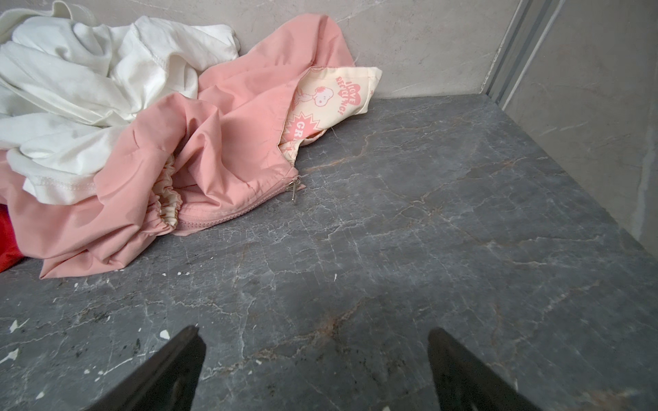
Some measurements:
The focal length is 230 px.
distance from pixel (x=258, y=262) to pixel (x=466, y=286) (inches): 6.7
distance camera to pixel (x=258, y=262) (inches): 7.9
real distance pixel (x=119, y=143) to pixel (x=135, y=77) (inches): 4.1
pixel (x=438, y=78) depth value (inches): 15.1
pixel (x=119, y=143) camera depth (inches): 7.1
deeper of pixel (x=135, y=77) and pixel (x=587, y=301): pixel (x=135, y=77)
